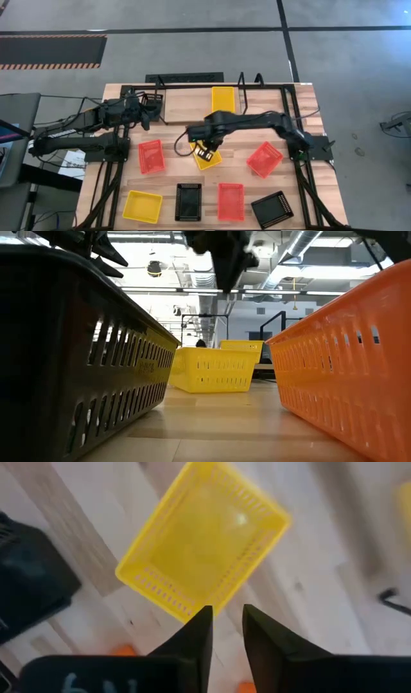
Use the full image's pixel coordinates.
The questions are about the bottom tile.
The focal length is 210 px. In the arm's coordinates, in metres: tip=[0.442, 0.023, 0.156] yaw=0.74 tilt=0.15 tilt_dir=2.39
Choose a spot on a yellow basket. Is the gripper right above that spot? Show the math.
Yellow basket: at (202, 552)
Spot straight below the gripper: (218, 567)
Offset right in the image ≈ -0.019 m
Offset up in the image ≈ 0.019 m
Image right, in the arm's axes = (cos(yaw), sin(yaw)) = (cos(0.74), sin(0.74)) = (0.738, 0.674)
Image up, in the arm's axes = (-sin(yaw), cos(yaw)) = (-0.674, 0.738)
Move = offset right × image right + offset up × image up = -0.019 × (0.738, 0.674) + 0.019 × (-0.674, 0.738) = (-0.027, 0.001) m
New position = tip + move = (0.442, 0.023) + (-0.027, 0.001) = (0.415, 0.024) m
Length of the move = √((-0.027)² + 0.001²) = 0.027 m
Lined up (within 0.02 m)? 0.027 ≥ 0.02, so no
